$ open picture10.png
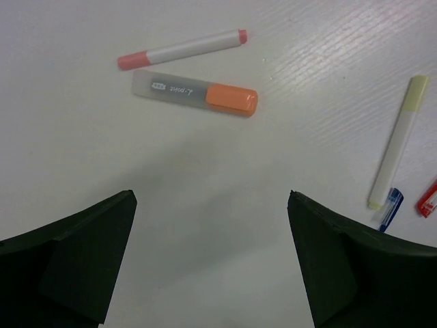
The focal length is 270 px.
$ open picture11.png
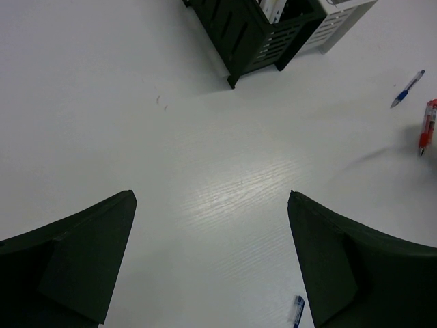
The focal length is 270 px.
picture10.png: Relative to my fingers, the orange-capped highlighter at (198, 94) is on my left.
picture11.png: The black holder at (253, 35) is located 269 mm from the end effector's fingertips.
